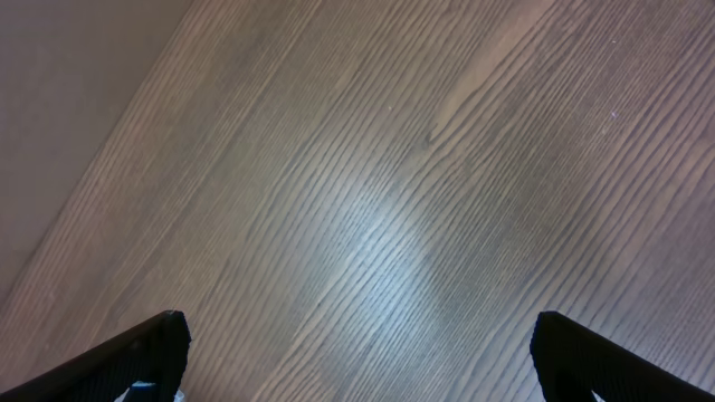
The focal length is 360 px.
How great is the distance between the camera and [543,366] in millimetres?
88

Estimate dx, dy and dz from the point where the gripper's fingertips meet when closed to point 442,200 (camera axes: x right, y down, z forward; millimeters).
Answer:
(94, -34, 291)

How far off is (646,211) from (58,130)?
661 millimetres

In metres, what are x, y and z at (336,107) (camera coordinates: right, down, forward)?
(-0.020, -0.108, 0.425)

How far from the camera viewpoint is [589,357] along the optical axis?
7.0 cm

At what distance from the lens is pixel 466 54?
0.397m

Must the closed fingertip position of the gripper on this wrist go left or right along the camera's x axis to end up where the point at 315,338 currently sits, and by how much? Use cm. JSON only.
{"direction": "left", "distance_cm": 4.3}

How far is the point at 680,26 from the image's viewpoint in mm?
352

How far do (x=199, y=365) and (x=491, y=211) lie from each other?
1.243 ft

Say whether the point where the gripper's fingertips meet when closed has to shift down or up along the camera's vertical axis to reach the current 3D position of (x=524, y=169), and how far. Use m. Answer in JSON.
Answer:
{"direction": "up", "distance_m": 0.066}

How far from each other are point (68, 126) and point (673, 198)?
678 mm

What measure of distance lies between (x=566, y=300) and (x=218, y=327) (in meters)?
0.380

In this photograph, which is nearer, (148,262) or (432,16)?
(432,16)

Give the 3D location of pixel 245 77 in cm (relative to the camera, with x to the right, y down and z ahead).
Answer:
(-13.8, -15.4, 45.7)

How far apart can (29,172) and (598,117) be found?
658 mm

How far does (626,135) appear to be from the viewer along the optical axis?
1.157 feet

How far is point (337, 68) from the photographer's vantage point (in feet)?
1.411

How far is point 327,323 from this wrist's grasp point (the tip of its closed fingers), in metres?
0.323

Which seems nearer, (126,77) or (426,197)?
(426,197)

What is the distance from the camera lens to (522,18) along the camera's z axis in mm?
387

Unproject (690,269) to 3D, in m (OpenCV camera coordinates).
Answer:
(0.308, 0.064, 0.329)

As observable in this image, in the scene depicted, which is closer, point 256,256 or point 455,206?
point 455,206

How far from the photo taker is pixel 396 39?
41.7 cm

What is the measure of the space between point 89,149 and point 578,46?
0.611 meters

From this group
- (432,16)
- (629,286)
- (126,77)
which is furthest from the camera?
(126,77)

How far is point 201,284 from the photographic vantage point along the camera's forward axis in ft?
1.444

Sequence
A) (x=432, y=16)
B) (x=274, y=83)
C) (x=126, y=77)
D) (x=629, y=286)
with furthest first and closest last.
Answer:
(x=126, y=77) > (x=274, y=83) > (x=432, y=16) > (x=629, y=286)
